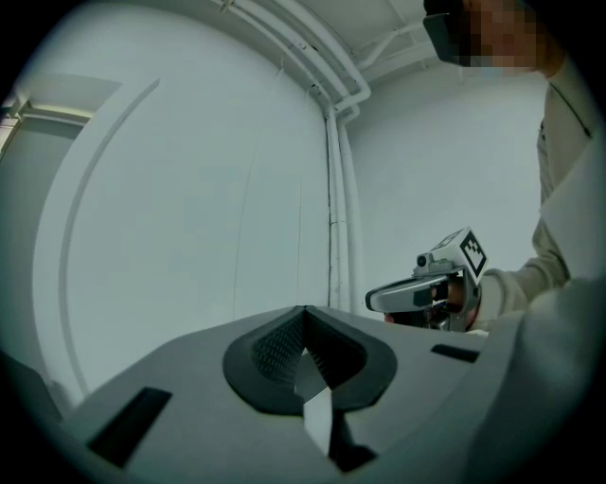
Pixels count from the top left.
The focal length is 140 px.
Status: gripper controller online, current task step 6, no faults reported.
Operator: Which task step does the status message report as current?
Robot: The status message reports that the current task step is 6.
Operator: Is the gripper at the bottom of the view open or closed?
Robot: Nearly closed
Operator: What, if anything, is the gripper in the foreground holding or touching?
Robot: The gripper is holding a thin, pale, pointed object between its dark textured fingers.
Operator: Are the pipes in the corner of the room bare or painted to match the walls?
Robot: Painted to match the walls
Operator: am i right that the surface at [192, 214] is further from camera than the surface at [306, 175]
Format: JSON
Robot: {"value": false}
